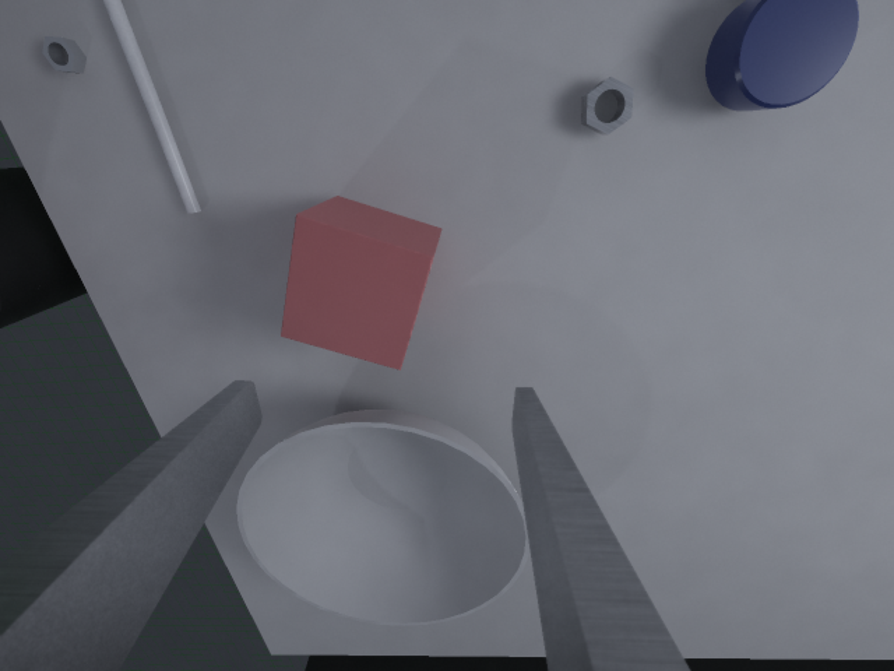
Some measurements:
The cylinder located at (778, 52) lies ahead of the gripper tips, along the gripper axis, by 4 in.
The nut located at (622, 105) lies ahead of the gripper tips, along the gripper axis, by 4 in.
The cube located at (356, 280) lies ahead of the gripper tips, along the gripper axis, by 3 in.
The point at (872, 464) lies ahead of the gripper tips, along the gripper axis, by 4 in.
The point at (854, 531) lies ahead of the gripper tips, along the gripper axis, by 4 in.
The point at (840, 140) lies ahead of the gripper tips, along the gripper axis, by 5 in.
